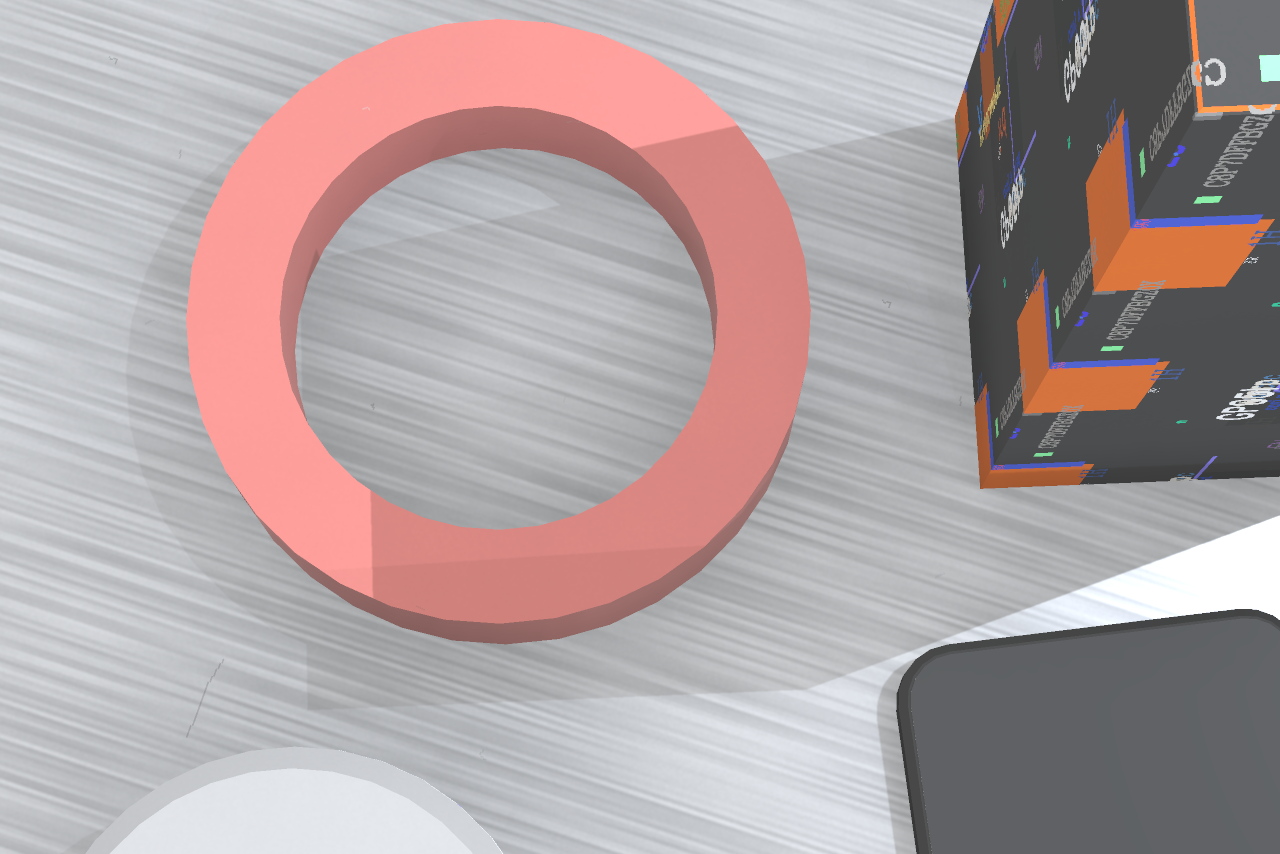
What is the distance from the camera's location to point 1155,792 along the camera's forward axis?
51.1cm

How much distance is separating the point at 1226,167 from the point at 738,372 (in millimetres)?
174

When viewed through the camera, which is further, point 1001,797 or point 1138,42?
point 1001,797

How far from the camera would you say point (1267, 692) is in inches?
20.28

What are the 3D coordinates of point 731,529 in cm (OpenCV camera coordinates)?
(1.6, 1.8, 51.7)

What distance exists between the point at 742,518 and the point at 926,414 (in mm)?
41

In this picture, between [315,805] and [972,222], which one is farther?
[972,222]

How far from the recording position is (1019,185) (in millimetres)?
466

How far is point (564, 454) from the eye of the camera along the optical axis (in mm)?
533

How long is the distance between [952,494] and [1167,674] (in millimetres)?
50

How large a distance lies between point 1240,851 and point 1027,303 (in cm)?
11.2

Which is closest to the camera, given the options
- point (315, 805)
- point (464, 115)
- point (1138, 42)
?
point (1138, 42)

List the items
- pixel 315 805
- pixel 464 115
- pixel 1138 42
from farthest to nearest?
pixel 464 115 → pixel 315 805 → pixel 1138 42

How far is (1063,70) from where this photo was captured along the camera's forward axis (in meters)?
0.42

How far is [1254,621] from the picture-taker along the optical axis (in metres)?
0.52

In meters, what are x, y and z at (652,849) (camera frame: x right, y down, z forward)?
(0.002, 0.074, 0.517)

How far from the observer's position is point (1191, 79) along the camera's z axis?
0.33 meters

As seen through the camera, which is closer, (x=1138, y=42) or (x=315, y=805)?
(x=1138, y=42)

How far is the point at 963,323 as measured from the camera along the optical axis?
0.54m

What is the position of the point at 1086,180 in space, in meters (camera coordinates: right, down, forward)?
(0.061, -0.033, 0.402)

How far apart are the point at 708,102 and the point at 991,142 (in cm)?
5.4

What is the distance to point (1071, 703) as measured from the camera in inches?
20.26

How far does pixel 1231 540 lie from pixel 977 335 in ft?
0.19
